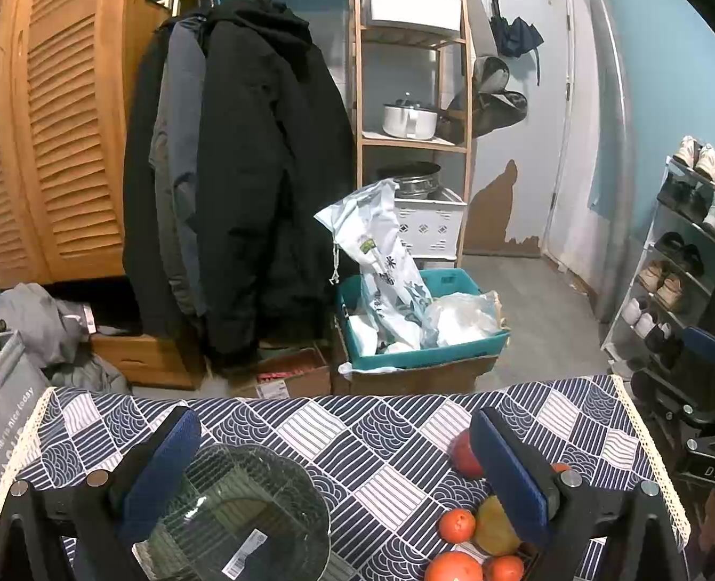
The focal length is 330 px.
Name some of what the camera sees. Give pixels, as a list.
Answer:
- green glass plate (240, 535)

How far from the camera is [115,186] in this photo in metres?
0.551

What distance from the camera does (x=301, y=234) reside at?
0.655 m

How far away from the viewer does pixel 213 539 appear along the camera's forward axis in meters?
0.288

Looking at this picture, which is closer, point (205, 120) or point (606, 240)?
point (205, 120)

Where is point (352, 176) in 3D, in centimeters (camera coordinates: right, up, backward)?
(-0.9, 28.3, -77.9)

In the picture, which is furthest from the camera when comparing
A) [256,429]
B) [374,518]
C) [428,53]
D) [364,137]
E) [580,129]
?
[580,129]

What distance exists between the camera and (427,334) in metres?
0.680

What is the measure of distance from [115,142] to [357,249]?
0.569 m

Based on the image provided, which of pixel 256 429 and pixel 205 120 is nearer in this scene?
pixel 256 429

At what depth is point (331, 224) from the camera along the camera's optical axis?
574mm

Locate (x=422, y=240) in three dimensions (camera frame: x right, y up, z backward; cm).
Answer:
(17.3, 13.4, -86.0)

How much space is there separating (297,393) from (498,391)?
0.506 meters

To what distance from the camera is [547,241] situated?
181.9 centimetres

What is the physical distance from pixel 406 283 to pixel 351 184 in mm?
272

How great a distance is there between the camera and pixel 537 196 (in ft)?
5.508

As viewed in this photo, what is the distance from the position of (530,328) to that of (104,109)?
1.626 m

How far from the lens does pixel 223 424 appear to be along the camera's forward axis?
433mm
